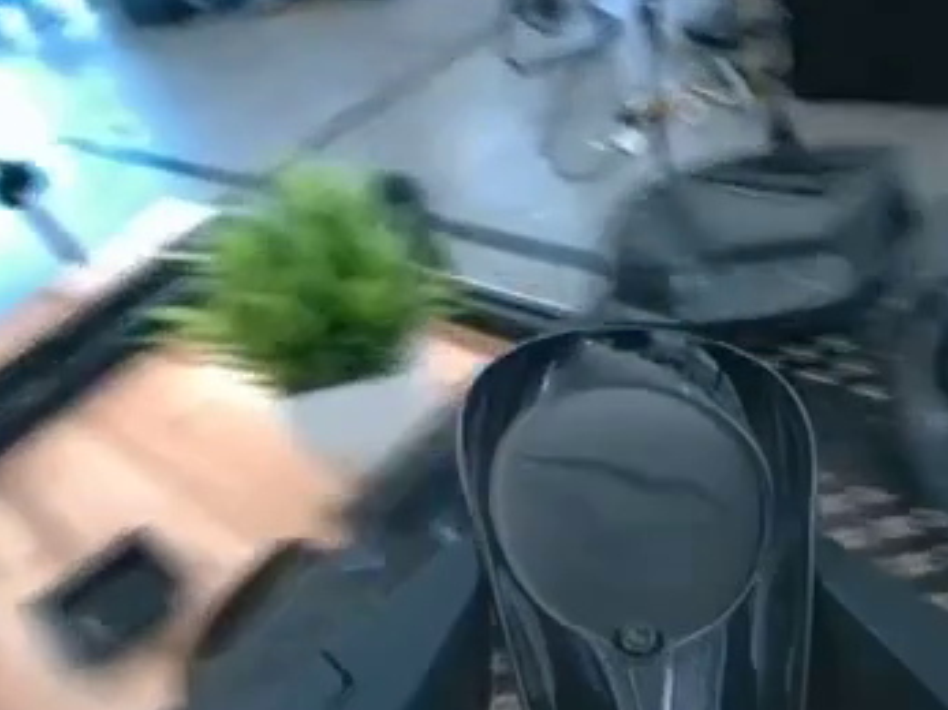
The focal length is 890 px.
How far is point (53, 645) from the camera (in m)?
0.427
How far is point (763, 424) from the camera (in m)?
0.104
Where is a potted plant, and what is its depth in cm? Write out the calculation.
Location: (307, 312)
Opposite edges: (270, 384), (399, 225)
Size in pixels = √((399 - 270)² + (384 - 225)²) = 205 px
True size ≈ 9.3 cm
Distance = focal length × true size / size in pixels = 890 × 9.3 / 205 = 40.4 cm
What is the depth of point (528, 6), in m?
3.069
